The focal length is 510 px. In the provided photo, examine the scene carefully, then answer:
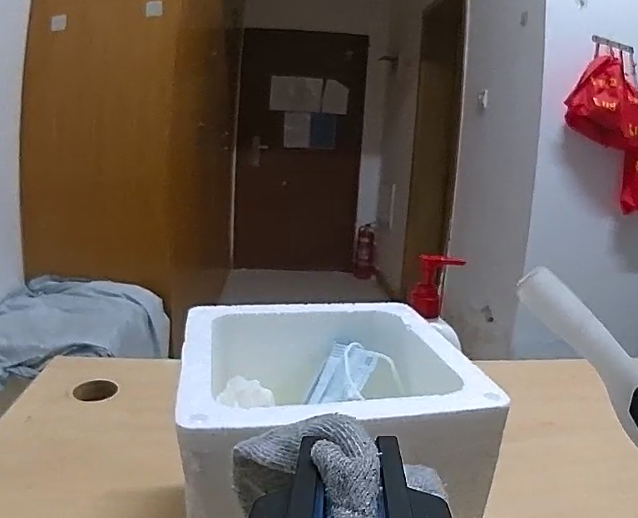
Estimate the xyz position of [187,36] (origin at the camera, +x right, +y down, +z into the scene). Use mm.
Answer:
(-501, -856, 1781)

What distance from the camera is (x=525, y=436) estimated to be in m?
0.507

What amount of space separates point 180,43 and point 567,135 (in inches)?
55.69

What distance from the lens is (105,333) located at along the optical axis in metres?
1.396

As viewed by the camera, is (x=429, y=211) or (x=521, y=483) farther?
(x=429, y=211)

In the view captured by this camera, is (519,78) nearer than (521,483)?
No

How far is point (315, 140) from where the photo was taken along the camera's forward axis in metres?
4.214

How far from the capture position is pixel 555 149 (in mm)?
1682

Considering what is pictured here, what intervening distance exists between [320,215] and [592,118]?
293.0 centimetres

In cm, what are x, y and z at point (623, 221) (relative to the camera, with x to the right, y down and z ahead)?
(118.5, -17.7, 175.7)

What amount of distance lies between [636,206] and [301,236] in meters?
3.012

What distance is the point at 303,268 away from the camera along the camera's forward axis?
4421mm

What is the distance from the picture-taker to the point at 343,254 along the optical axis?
14.503 feet

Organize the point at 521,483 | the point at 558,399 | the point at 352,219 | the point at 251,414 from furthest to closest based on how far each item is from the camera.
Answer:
1. the point at 352,219
2. the point at 558,399
3. the point at 521,483
4. the point at 251,414

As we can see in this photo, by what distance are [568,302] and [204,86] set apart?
238.1 centimetres

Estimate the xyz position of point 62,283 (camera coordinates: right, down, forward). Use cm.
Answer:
(-92.6, 6.9, 169.0)

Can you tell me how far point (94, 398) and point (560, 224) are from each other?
1.677m

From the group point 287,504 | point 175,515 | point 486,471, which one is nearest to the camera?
point 287,504

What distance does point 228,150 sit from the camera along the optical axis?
3769 millimetres

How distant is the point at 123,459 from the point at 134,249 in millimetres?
1407

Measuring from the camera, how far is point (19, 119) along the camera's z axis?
1.594 meters

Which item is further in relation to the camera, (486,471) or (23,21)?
(23,21)

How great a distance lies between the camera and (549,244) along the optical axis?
1.754 metres
